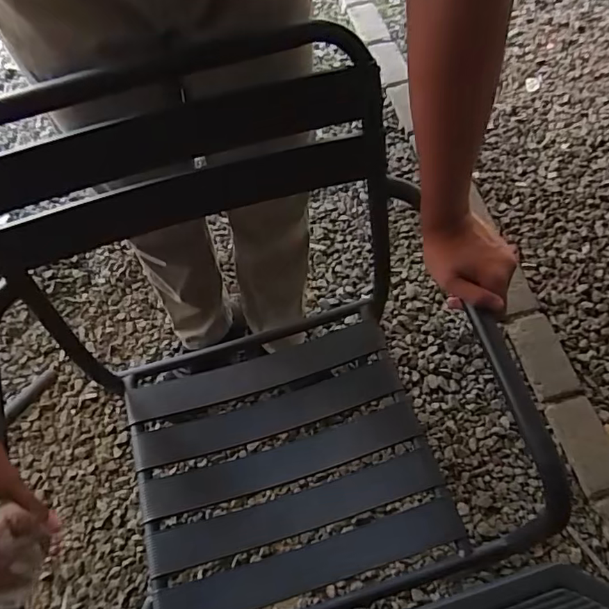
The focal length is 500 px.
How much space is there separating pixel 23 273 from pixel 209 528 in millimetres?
397

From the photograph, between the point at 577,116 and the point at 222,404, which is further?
the point at 577,116

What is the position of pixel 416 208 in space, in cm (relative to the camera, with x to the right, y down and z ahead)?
(30.4, -25.4, 138.3)

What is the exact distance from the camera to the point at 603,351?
47.83 inches

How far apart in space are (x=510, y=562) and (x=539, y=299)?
65.2cm

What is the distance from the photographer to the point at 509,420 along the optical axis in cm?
112.5

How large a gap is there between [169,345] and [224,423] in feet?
1.87

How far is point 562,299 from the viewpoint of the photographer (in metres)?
1.28

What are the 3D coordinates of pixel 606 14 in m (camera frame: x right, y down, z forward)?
(1.088, -1.032, 1.868)

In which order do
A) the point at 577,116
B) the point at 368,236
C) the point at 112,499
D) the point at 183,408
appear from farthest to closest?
the point at 577,116
the point at 368,236
the point at 112,499
the point at 183,408

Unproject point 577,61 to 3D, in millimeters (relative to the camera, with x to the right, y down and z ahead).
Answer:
(920, -807, 1738)

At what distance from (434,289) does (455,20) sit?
3.164 feet

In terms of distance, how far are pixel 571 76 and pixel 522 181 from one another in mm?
509

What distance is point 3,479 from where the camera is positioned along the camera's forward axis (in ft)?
1.38

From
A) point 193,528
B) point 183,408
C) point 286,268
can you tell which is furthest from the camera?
point 286,268

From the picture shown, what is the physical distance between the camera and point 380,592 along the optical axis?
38.94 inches

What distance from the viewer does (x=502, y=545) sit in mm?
621

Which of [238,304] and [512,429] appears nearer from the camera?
[512,429]

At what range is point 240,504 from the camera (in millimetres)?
1079

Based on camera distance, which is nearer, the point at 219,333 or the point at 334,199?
the point at 219,333

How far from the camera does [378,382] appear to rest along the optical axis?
744 millimetres

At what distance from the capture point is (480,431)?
1122mm

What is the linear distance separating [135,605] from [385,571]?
51.0 centimetres
